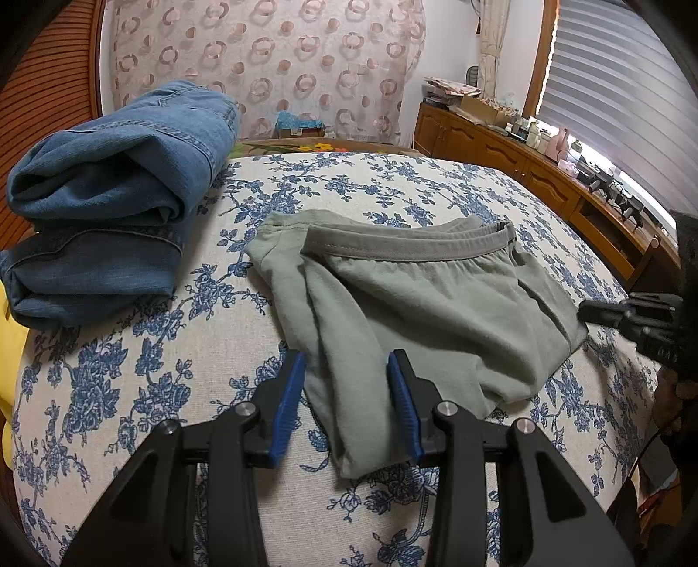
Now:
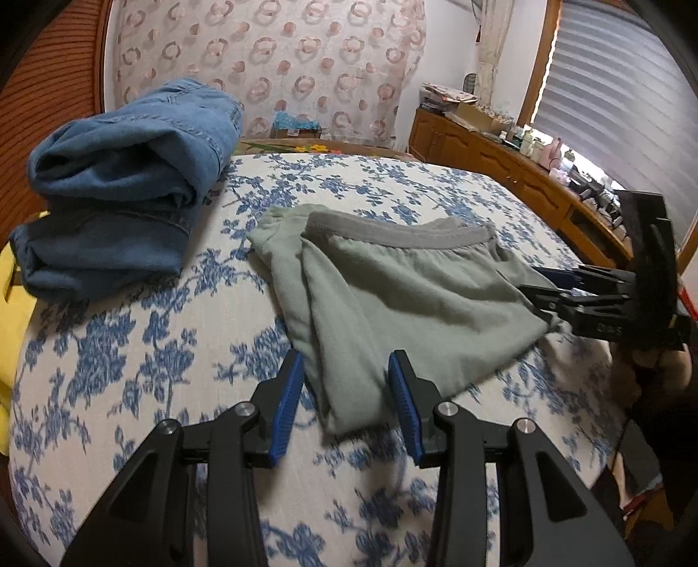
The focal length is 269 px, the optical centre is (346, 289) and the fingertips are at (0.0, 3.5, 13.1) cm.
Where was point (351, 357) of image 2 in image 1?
[364, 388]
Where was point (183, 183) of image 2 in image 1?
[168, 194]
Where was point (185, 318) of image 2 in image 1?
[179, 346]
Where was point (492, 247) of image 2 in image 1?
[510, 251]
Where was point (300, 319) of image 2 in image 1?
[307, 347]
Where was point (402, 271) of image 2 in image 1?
[417, 288]
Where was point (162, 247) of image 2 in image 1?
[150, 267]
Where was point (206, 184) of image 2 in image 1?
[195, 193]
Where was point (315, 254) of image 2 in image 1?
[319, 271]
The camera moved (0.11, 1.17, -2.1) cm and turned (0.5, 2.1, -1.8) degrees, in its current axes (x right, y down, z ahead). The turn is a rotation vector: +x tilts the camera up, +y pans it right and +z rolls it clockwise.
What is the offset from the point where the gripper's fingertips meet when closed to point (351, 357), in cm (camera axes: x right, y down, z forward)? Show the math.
In image 1: (364, 388)
Lens distortion: too large to triangulate
Depth ≈ 12.4 cm
Right of the camera = (x − centre x) × depth ÷ focal length = (351 − 346) × 12.4 ÷ 269 = 0.2 cm
Down from the camera = (y − centre y) × depth ÷ focal length = (357 − 289) × 12.4 ÷ 269 = 3.1 cm
Offset = (right, down, depth) − fingertips = (0.2, 3.1, 12.4) − (0.0, 3.5, 13.1) = (0.2, -0.4, -0.7) cm
Between the fingers? yes
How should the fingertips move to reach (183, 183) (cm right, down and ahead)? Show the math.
In image 1: (168, 194)
Lens distortion: large, but it mostly cancels out here
Corrected for the turn = (168, 194) rotated by (-0.5, -2.1, 1.8) degrees = (157, 188)
Parallax in x = 157 − 183 = -26 px
Pixels from centre = 157 − 346 = -189 px
Depth = (focal length × move right − pixels from centre × move ahead) ÷ parallax = (269 × 0.11 − (-189) × (-2.1)) ÷ (-26) = (29.59 − 396.9) ÷ (-26) = -367.31 ÷ (-26) = 14.1 cm
Right of the camera ≈ -10.6 cm
Down from the camera ≈ -6.9 cm
Offset = (right, down, depth) − fingertips = (-10.6, -6.9, 14.1) − (0.0, 3.5, 13.1) = (-10.6, -10.4, 1.0) cm
Between the fingers? no
